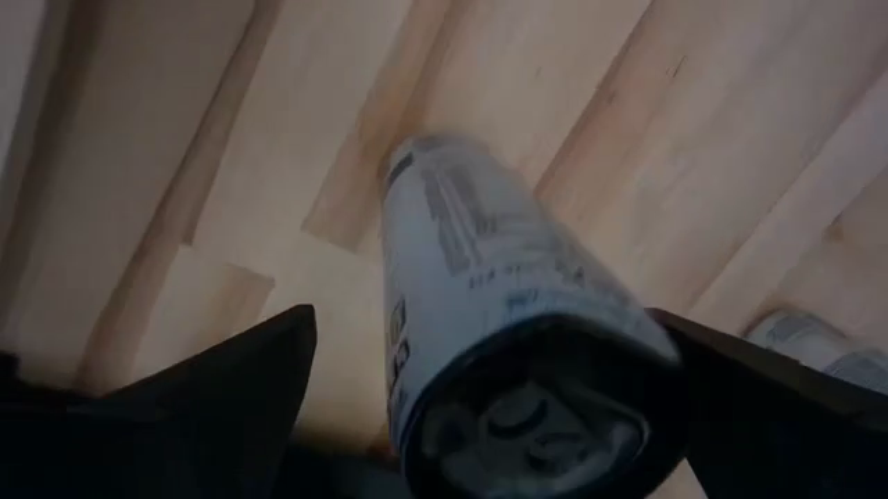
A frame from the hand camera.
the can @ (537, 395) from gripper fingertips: 32 mm
